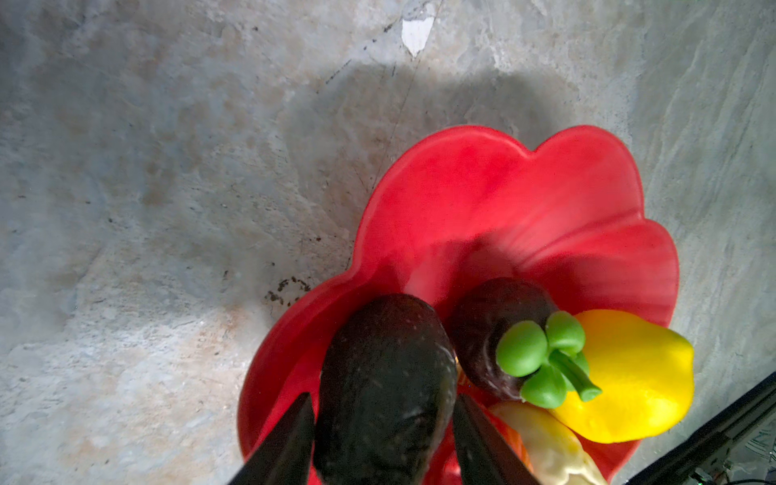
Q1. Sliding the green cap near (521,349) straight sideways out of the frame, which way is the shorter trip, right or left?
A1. Right

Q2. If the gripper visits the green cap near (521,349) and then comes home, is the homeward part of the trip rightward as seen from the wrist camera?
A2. No

